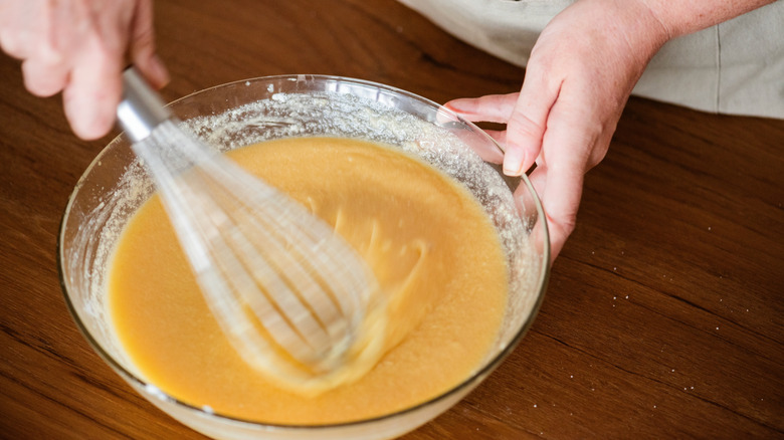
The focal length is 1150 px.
the bowl rim at (342, 424) est. width: 0.229 m
required jaw opening for the whisk at (253, 251): 0.070 m
farthest of the bowl rim at (342, 424) and the whisk at (253, 251): the whisk
